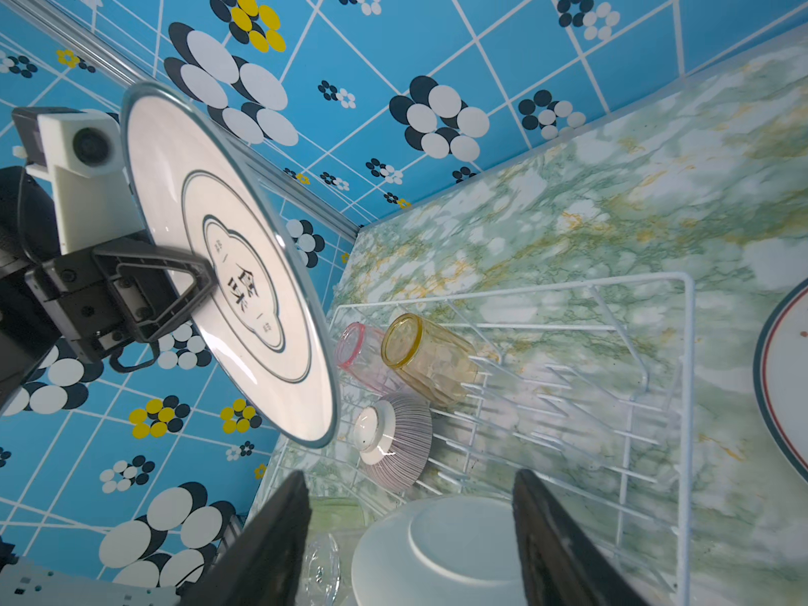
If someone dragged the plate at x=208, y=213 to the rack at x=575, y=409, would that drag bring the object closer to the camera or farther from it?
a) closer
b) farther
b) farther
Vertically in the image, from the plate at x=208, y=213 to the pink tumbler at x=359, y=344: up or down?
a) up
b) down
b) down
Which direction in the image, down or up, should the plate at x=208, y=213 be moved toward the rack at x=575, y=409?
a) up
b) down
b) down
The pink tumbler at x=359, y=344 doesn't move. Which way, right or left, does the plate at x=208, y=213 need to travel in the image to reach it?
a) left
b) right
b) right
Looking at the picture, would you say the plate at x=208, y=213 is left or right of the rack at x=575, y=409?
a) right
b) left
b) left
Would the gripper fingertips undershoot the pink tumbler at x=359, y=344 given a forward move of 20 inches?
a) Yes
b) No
b) No
